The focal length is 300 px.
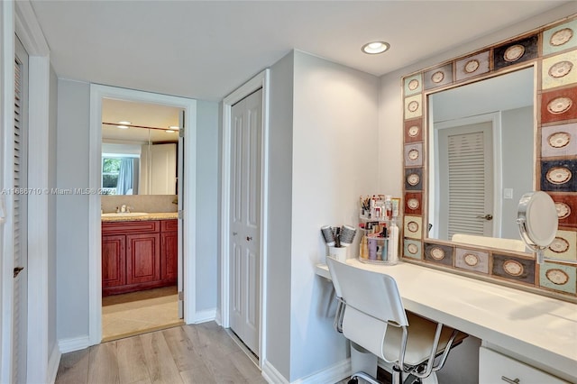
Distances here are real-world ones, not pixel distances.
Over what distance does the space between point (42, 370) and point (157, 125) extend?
2.94m

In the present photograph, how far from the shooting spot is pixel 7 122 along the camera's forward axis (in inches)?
43.1

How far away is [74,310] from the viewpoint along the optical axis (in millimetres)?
2377

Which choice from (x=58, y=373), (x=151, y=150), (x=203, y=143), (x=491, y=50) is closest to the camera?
(x=491, y=50)

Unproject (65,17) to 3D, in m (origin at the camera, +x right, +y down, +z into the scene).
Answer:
(-1.07, -0.84, 1.46)

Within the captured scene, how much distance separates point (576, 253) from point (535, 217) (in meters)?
0.37

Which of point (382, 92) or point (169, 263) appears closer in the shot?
point (382, 92)

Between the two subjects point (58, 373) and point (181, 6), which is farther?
point (58, 373)

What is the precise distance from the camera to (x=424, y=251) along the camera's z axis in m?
1.91

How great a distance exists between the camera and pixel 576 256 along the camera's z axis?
1.33m

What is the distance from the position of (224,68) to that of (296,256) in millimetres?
1341

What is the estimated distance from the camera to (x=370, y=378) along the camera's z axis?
5.80 ft

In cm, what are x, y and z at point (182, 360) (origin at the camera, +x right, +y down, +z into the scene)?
(-79, 125, 225)

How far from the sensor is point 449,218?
1.82m

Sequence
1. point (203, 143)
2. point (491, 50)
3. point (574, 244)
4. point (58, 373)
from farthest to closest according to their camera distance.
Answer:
1. point (203, 143)
2. point (58, 373)
3. point (491, 50)
4. point (574, 244)

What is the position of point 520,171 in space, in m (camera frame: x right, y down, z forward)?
(1.16, -0.10, 1.52)

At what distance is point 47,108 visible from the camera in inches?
70.6

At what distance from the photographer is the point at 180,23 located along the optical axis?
150 cm

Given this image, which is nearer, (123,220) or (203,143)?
(203,143)

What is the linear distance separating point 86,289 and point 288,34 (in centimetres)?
241

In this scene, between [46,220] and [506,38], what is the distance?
273 cm

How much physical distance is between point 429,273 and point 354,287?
61 centimetres

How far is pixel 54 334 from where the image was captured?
7.22 ft
